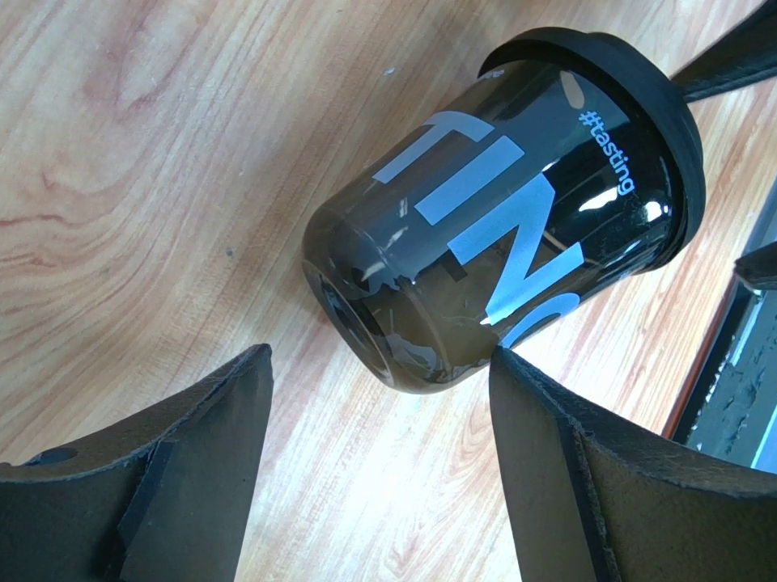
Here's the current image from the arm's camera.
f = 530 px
What's the fingertip-to-target distance if the target is the black lid at (596, 49)? Round it.
10 centimetres.
